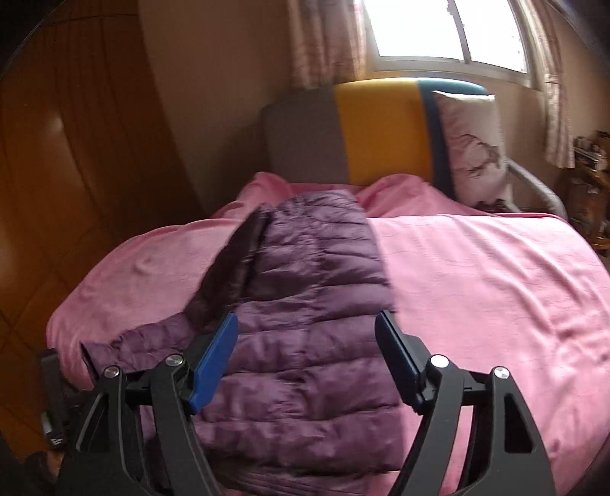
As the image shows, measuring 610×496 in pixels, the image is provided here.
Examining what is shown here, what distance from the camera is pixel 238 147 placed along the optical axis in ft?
4.661

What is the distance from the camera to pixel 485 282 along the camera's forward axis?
0.294 meters

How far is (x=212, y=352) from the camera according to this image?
0.278 ft

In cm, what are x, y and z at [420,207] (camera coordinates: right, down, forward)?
(43.3, -19.1, 79.1)

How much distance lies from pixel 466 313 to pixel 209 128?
172.8 cm

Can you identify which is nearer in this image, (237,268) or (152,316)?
(237,268)

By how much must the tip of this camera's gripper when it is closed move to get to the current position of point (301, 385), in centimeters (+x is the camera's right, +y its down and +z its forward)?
(-0.4, 7.9, 6.4)

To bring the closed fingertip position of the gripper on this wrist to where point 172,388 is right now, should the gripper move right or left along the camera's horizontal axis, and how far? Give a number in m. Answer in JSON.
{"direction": "left", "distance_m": 0.043}

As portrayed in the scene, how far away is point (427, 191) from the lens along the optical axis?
836 mm

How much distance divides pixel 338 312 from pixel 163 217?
1571mm

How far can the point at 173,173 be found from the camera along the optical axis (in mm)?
1466

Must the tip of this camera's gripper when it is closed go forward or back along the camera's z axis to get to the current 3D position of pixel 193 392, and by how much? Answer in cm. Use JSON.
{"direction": "back", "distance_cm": 6.6}

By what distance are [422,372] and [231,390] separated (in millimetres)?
173

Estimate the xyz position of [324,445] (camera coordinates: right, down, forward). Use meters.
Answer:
(0.017, 0.154, 0.149)

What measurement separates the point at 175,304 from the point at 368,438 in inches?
16.88

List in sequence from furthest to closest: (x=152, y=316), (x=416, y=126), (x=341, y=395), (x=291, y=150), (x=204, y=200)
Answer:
(x=204, y=200)
(x=291, y=150)
(x=416, y=126)
(x=152, y=316)
(x=341, y=395)

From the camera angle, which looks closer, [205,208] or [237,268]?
[237,268]

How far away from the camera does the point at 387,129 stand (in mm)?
898

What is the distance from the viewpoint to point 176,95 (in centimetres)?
121.8

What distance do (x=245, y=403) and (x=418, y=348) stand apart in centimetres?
16.0

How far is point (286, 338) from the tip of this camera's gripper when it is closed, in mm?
110

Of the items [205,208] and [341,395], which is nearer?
[341,395]

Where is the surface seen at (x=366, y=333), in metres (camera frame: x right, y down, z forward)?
(0.065, 0.079, 0.233)

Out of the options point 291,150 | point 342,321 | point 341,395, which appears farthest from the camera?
point 291,150

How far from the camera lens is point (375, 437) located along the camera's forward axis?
0.472ft

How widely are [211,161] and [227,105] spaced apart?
17.75 inches

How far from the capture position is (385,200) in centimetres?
88.4
